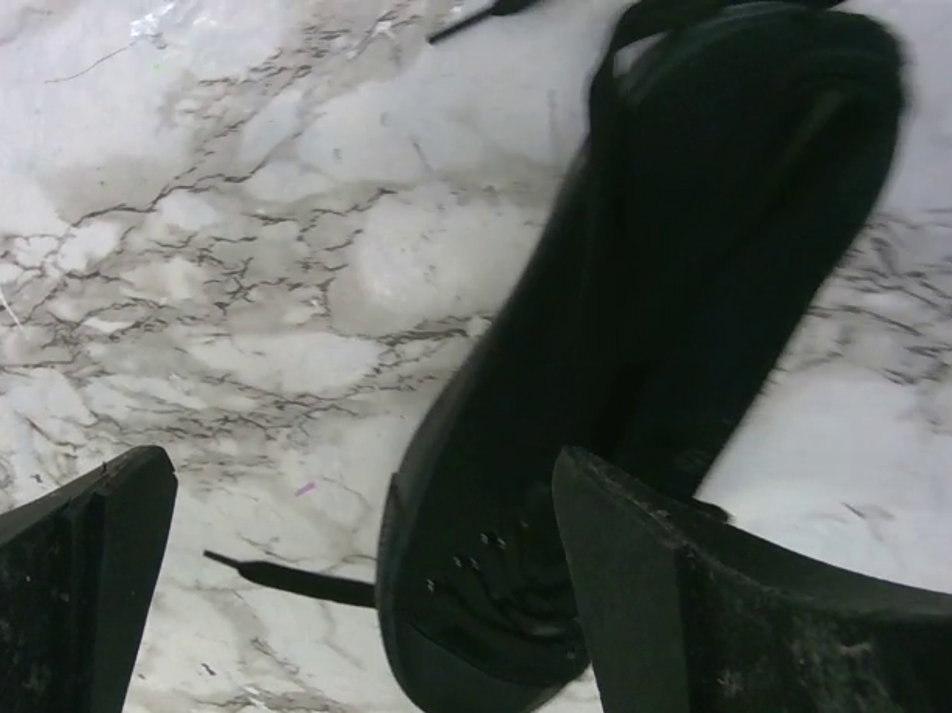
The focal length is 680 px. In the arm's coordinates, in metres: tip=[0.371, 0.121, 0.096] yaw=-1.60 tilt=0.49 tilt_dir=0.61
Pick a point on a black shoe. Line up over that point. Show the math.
Black shoe: pixel (729, 177)
Spot straight below the gripper: (447, 318)
Offset right in the picture ≈ 0.070 m
Offset up in the picture ≈ 0.055 m
Picture right, in the arm's axes = (cos(yaw), sin(yaw)) = (cos(-1.60), sin(-1.60)) = (-0.029, -1.000)
Picture up, in the arm's axes = (-sin(yaw), cos(yaw)) = (1.000, -0.029)
Move = offset right × picture right + offset up × picture up = 0.070 × (-0.029, -1.000) + 0.055 × (1.000, -0.029) = (0.053, -0.072) m
Target = tip + move = (0.371, 0.121) + (0.053, -0.072) = (0.424, 0.049) m
Distance to move = √(0.053² + (-0.072)²) = 0.089 m
Already lined up (within 0.02 m)? 0.089 ≥ 0.02, so no
